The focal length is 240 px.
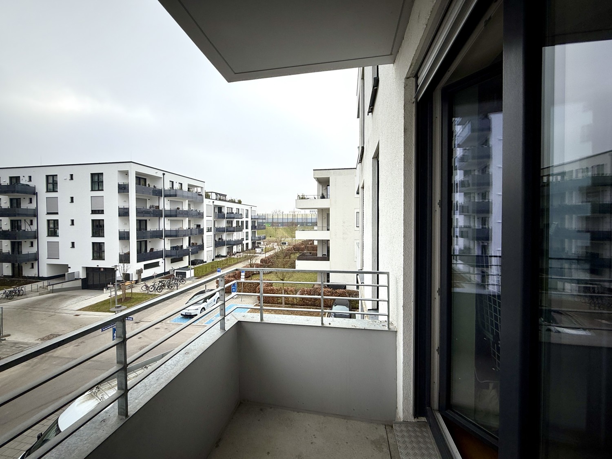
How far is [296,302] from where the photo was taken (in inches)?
413

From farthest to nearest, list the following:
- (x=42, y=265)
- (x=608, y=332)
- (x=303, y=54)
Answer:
1. (x=42, y=265)
2. (x=303, y=54)
3. (x=608, y=332)

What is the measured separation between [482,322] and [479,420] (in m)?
0.55

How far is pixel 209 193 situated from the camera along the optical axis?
88.0 ft

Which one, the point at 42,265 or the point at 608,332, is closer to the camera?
the point at 608,332

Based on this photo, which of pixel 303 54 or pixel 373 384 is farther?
pixel 373 384

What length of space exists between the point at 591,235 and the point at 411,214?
1.35 metres

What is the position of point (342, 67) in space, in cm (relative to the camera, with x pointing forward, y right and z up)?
(229, 34, 152)

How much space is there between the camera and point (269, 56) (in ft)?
6.79

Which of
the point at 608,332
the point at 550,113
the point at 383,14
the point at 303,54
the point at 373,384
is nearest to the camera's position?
the point at 608,332

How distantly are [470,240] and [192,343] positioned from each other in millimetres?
2367

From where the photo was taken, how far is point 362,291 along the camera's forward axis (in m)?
6.58

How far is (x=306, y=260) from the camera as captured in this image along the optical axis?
14.2 meters

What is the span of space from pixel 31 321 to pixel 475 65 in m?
13.3

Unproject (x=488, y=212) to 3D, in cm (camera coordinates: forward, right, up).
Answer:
(123, 92, 9)

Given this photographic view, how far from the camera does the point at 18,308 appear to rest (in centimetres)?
895

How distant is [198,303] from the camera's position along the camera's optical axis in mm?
2086

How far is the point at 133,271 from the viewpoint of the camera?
661 inches

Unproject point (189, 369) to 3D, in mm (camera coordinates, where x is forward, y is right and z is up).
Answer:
(1879, -896, -1080)

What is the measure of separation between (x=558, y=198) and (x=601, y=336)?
0.34m

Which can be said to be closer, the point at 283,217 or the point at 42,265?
the point at 42,265

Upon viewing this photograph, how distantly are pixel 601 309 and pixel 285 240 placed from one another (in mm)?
22319

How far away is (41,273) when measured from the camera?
13.6m
